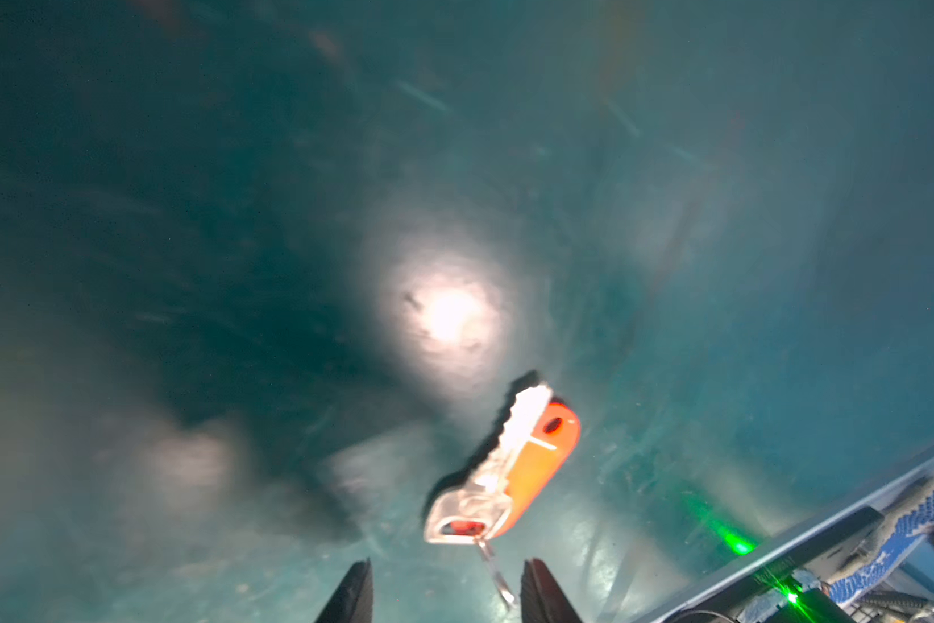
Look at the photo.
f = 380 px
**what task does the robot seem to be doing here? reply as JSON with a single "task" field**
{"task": "picking up a key with a tag from a flat surface"}

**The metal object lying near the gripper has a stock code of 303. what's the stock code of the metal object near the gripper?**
Its stock code is 303.

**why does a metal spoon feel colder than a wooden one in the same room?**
Metal conducts heat away from your hand faster than wood does, so it feels colder at the same temperature.

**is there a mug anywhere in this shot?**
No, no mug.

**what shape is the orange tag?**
It's a long, flat strip with a rounded end.

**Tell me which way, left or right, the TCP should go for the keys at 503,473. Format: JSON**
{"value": "right"}

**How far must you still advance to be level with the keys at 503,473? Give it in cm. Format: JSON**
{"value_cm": 2.1}

